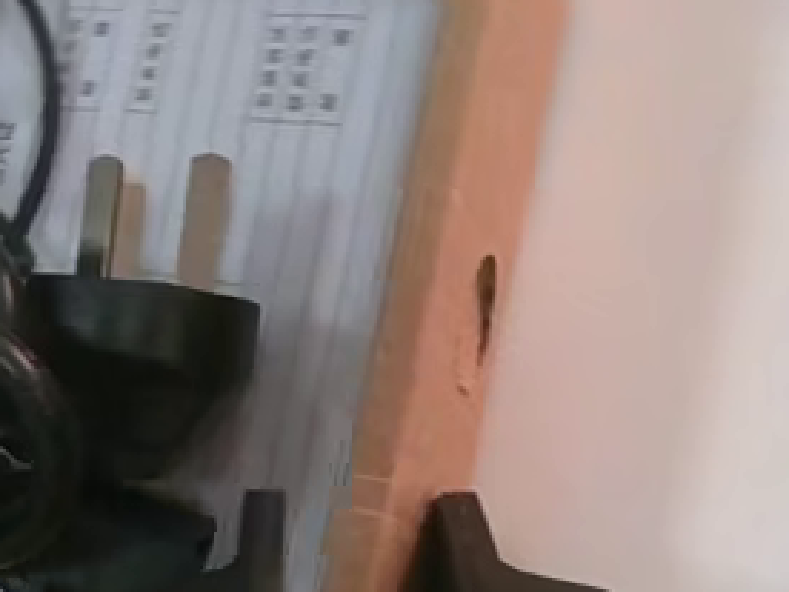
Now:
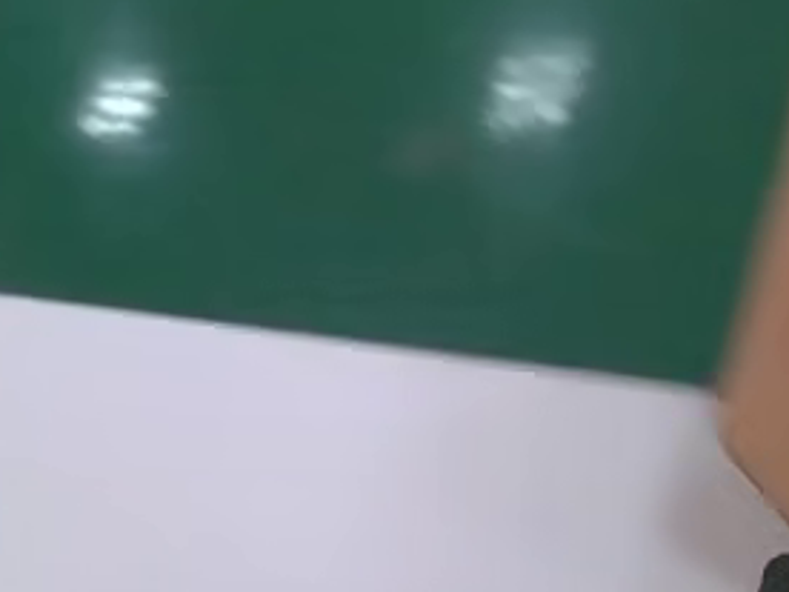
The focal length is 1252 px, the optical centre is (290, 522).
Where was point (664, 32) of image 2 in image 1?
out of view
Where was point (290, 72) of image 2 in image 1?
out of view
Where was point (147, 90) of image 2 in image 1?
out of view
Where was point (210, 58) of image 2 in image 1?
out of view
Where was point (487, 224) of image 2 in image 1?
out of view
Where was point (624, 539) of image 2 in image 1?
out of view
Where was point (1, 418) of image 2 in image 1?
out of view
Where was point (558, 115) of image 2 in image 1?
out of view
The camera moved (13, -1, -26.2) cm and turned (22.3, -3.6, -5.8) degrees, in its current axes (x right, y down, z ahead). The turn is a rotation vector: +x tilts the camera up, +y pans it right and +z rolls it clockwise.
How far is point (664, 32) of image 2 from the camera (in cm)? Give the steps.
In image 1: out of view, so can't triangulate
Estimated depth ≈ 141.4 cm
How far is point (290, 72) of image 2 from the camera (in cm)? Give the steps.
In image 1: out of view, so can't triangulate
Estimated depth ≈ 159.9 cm
